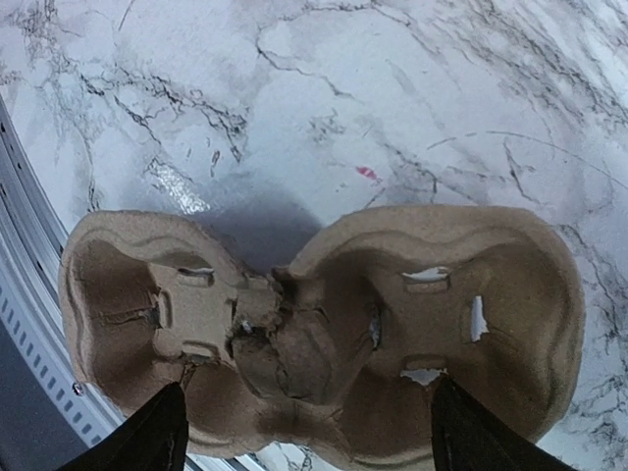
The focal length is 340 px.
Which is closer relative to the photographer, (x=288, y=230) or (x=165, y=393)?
(x=165, y=393)

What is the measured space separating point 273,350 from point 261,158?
0.275 feet

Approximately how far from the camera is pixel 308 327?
108mm

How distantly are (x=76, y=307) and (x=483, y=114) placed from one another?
0.20m

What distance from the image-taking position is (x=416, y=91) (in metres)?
0.14

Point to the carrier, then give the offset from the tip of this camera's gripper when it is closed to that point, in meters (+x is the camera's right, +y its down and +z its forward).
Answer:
(324, 325), offset (0.005, -0.021, 0.017)

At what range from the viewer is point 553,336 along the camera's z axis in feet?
0.29

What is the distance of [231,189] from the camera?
0.498 feet

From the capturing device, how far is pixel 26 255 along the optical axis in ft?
0.60

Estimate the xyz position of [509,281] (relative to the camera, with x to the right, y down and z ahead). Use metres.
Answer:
(0.078, 0.019, 0.112)

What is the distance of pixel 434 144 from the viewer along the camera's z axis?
136mm

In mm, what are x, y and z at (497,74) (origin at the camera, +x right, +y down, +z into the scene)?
(89, -74, 128)

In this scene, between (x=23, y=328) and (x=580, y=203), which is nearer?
(x=580, y=203)

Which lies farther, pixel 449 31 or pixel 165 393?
pixel 449 31

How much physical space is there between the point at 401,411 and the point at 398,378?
0.76 inches

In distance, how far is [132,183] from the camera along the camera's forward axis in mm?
161

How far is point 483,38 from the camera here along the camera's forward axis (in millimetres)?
128

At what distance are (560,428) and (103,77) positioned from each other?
13.10 inches
